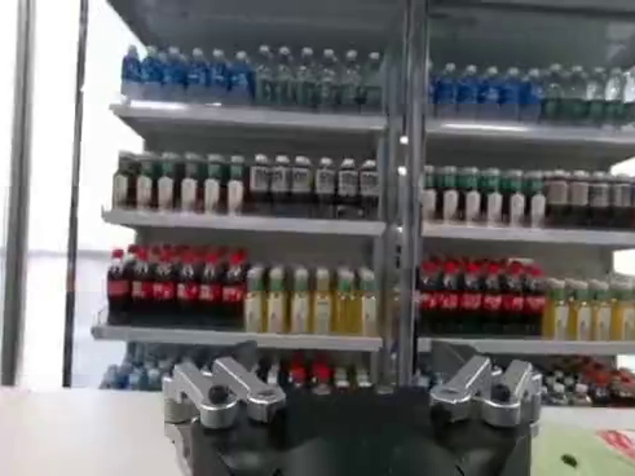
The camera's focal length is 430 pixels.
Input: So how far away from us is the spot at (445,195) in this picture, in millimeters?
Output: 1399 millimeters
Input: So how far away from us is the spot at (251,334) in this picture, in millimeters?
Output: 1307 millimeters
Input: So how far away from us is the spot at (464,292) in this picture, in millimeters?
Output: 1368 millimeters
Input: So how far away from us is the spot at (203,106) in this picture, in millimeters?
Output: 1357 millimeters
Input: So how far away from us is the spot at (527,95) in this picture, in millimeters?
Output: 1464 millimeters
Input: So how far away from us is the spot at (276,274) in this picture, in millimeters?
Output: 1356 millimeters
